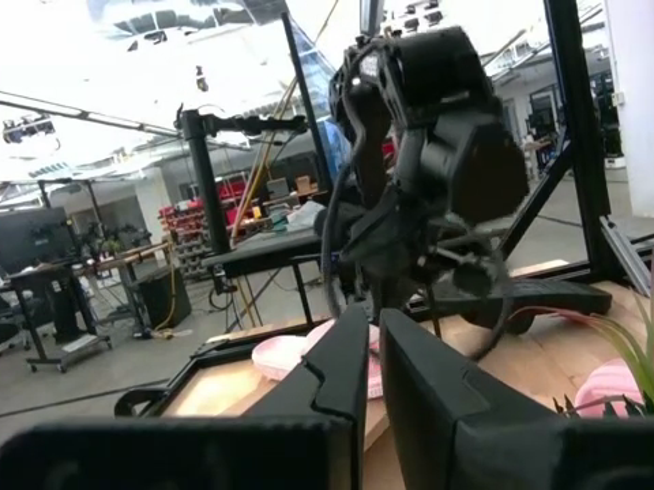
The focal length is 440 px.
From the lens, the spot at pixel (327, 388) is about 6.5 cm away.
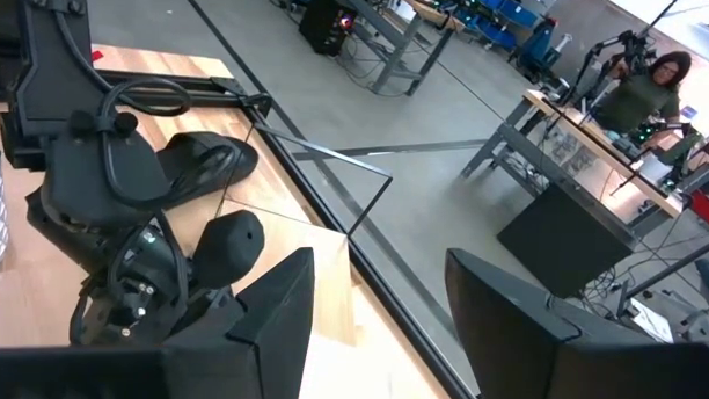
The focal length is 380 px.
From the lens, the spot at pixel (602, 212) is about 253.6 cm away.
